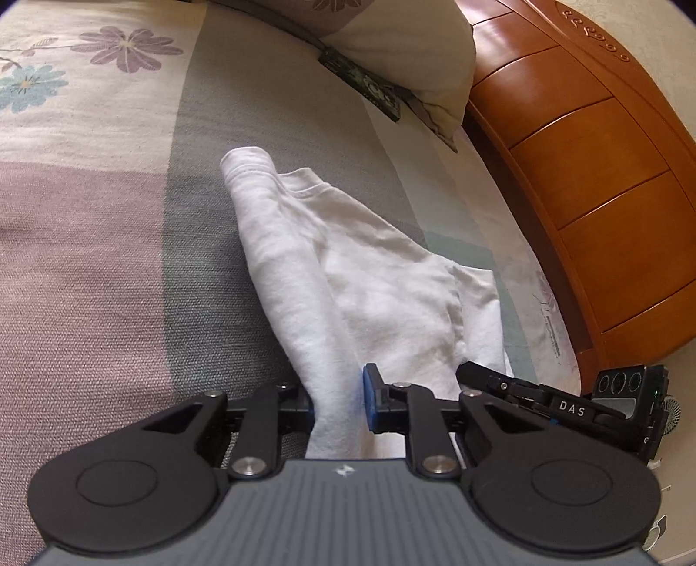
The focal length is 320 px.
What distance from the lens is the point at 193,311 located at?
0.457 feet

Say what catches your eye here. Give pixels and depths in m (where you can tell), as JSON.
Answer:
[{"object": "pillow", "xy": [409, 57], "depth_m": 0.415}, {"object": "white garment", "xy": [370, 279]}, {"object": "bed", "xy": [109, 270], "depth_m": 0.119}]

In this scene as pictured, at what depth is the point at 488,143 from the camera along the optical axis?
0.715 meters

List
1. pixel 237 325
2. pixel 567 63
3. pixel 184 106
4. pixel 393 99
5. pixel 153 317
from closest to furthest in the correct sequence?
pixel 153 317 < pixel 237 325 < pixel 184 106 < pixel 393 99 < pixel 567 63

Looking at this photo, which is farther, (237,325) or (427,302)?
(427,302)

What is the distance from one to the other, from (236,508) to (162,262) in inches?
4.90

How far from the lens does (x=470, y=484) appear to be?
5.3cm

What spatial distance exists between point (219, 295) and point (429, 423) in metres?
0.116

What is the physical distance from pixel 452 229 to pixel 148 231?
334 millimetres

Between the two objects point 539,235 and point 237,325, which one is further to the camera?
point 539,235

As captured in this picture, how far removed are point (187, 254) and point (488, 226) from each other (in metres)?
0.473

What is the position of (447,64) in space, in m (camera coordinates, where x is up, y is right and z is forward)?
(0.403, 0.182, 0.444)

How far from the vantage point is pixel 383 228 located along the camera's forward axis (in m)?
0.240

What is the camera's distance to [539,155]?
63.3 centimetres

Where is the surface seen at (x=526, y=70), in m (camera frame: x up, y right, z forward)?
(0.628, 0.513, 0.644)

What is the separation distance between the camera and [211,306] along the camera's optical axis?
0.480 ft

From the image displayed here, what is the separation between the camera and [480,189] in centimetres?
57.2

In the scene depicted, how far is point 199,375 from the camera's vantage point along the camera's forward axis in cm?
12.8
